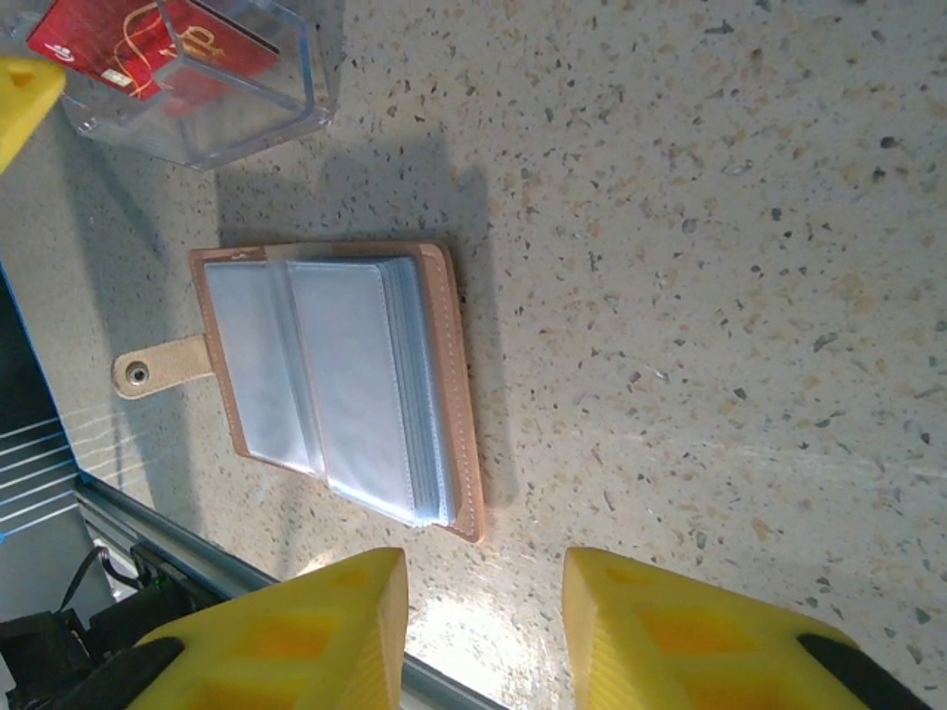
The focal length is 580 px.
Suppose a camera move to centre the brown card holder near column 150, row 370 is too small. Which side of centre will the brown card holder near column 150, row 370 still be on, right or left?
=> left
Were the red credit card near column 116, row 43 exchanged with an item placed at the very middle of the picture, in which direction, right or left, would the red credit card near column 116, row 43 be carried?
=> right
